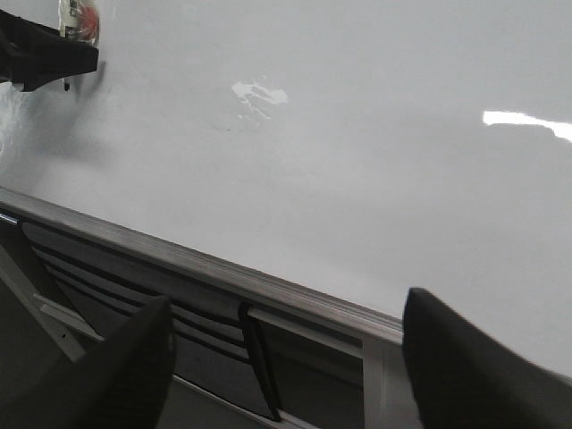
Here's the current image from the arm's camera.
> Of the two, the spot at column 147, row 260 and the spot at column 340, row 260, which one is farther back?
the spot at column 147, row 260
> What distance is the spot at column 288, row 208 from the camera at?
around 34.6 cm
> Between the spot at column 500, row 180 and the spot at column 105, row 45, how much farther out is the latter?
around 13.3 cm
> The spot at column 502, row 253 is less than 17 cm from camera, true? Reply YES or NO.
NO
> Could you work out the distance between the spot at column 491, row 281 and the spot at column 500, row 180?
around 6.6 cm
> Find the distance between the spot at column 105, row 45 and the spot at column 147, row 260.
around 20.7 cm
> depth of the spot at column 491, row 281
around 28.5 cm
